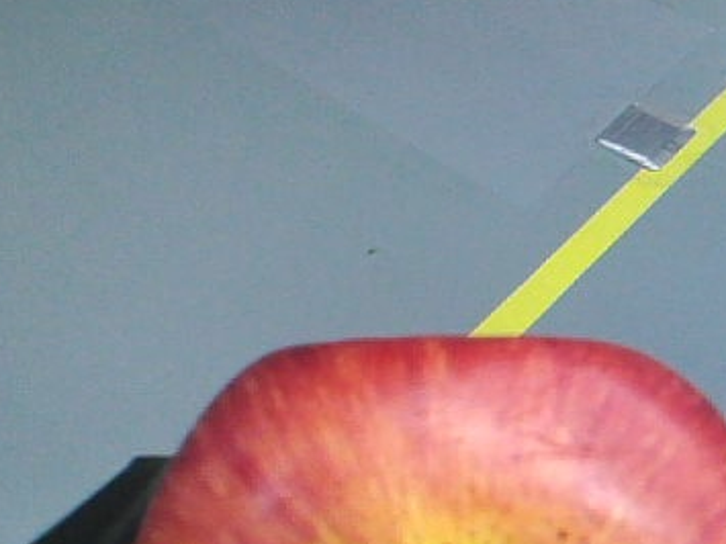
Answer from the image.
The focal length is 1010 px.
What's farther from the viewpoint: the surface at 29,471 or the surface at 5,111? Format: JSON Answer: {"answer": "surface at 5,111"}
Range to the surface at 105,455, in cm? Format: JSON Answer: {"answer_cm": 131}
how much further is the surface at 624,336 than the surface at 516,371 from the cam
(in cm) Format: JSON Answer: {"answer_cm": 123}
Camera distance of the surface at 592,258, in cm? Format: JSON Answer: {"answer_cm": 142}
